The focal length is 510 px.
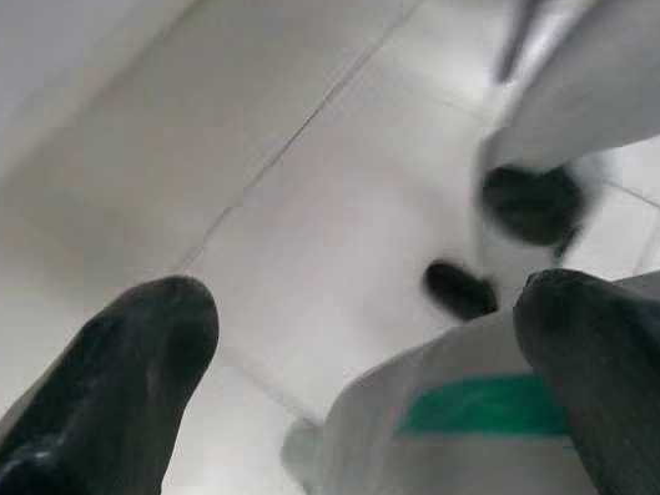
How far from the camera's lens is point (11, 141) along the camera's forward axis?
84.3 cm

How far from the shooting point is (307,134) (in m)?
0.83

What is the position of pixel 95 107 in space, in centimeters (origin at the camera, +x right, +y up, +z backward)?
(-39.8, 23.7, -86.0)

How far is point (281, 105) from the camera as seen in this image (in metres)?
0.85

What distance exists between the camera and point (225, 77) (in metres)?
0.86

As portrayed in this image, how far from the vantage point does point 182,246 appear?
0.78 m

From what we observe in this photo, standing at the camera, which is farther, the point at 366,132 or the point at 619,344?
the point at 366,132

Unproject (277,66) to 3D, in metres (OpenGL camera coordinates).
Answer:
(-0.089, 0.308, -0.870)

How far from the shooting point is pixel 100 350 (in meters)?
0.07

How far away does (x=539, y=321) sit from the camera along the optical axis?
3.74 inches

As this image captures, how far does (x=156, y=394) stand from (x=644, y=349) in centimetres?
6.9

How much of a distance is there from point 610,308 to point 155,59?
3.061 feet

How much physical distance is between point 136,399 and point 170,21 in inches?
37.83

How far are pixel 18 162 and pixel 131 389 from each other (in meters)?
0.95

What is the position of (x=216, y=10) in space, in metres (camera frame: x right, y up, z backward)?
(-0.200, 0.419, -0.903)

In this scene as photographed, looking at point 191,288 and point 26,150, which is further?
point 26,150

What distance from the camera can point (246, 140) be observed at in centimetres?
83.0

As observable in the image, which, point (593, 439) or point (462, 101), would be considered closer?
point (593, 439)

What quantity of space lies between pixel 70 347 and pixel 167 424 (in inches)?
0.82

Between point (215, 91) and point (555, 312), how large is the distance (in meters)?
0.85

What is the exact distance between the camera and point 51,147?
33.83 inches

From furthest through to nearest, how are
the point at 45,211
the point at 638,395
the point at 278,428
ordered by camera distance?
the point at 45,211, the point at 278,428, the point at 638,395

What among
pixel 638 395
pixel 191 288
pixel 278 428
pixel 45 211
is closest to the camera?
pixel 638 395
